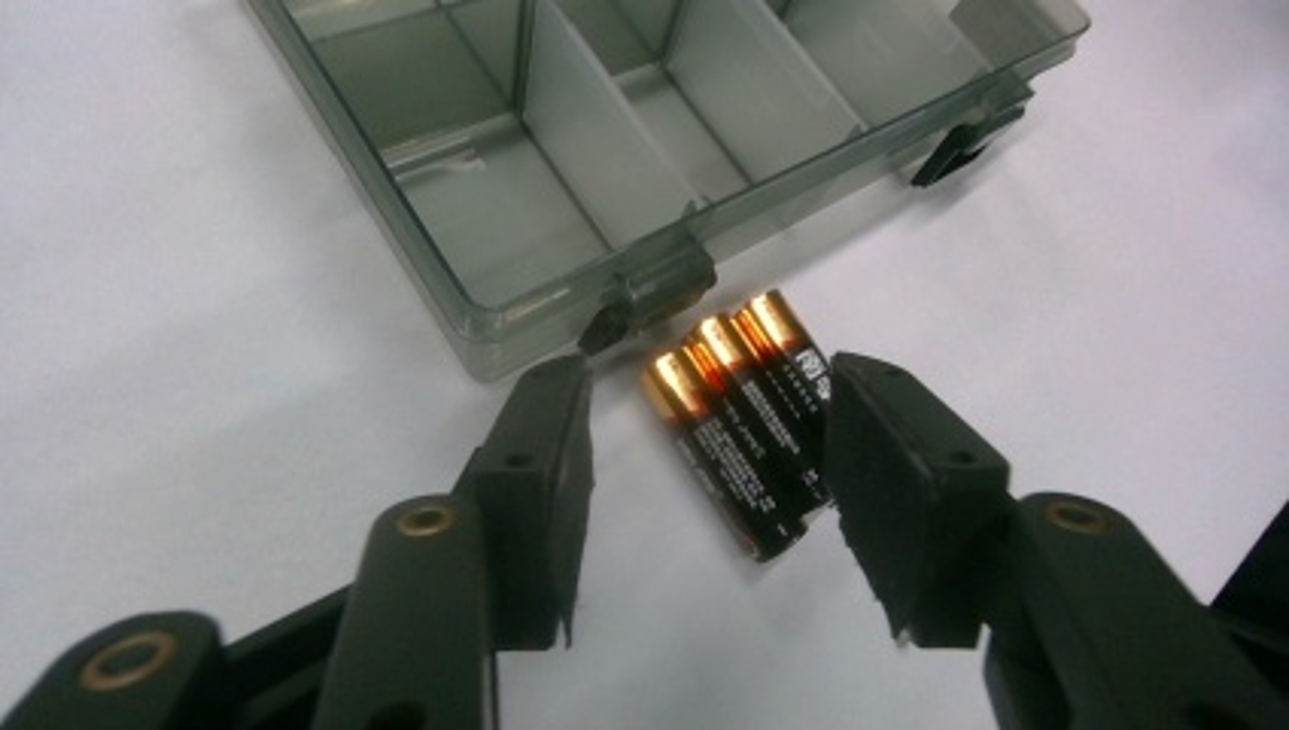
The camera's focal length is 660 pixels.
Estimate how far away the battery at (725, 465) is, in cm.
14.5
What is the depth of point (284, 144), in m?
0.16
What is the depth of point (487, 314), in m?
0.11
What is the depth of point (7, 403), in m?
0.12
